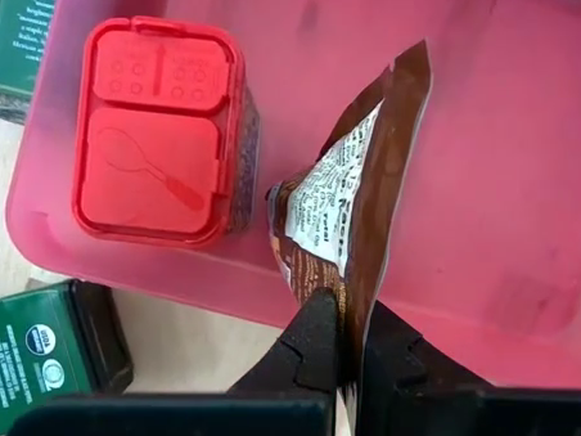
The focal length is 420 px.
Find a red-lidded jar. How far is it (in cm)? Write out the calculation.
Position in the image: (169, 117)
Opposite edges: (159, 245), (177, 22)
Span in the image = √((177 − 159)² + (245 − 22)²) = 224 px
True span ≈ 6.5 cm
Depth = focal length × true span / span in the image = 420 × 6.5 / 224 = 12.2 cm
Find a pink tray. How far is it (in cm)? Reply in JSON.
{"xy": [543, 279], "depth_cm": 20.7}
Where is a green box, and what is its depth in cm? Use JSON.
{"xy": [28, 349], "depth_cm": 17.6}
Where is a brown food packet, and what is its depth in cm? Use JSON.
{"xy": [332, 207], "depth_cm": 10.6}
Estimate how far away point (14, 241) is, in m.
0.136
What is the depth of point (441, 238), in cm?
20.6
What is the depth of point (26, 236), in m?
0.136
